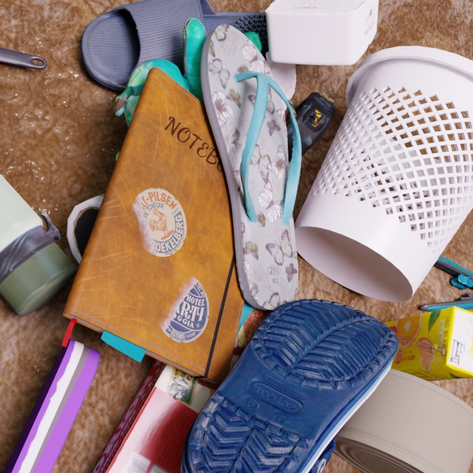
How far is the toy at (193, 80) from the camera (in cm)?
59.6
